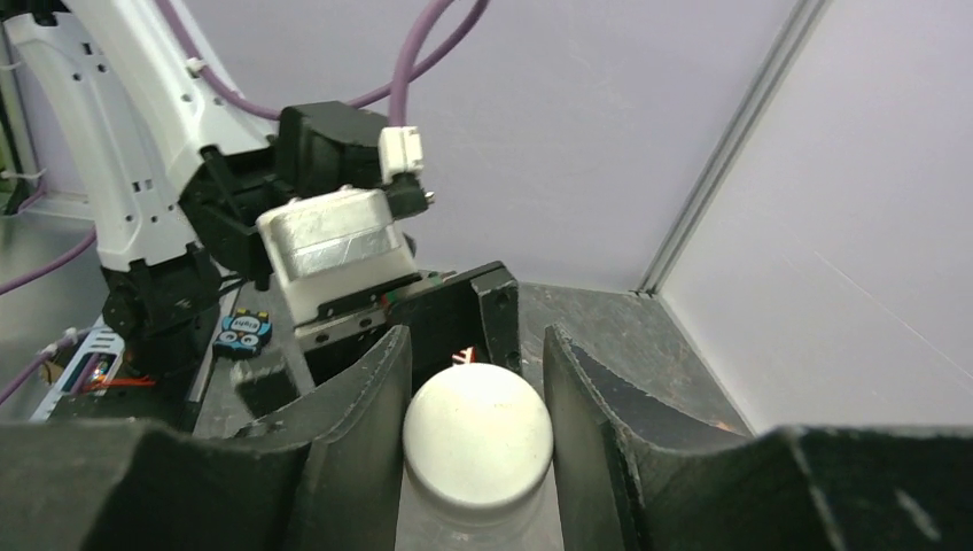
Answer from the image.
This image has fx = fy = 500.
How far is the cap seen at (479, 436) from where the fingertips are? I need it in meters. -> 0.035 meters.
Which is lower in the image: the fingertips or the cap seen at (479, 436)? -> The cap seen at (479, 436).
